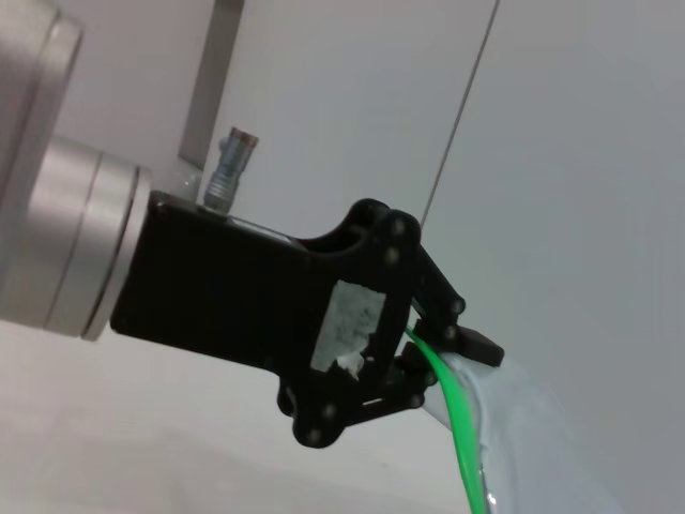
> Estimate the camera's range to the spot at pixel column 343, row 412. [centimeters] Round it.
22 cm.
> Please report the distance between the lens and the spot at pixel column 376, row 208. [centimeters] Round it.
22 cm.
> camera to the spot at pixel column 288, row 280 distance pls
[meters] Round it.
0.20 m.
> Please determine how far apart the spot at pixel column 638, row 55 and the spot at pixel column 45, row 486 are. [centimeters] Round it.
42 cm.
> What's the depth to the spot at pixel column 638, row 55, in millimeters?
423 mm.
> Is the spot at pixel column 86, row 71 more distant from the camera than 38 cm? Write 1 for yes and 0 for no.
1
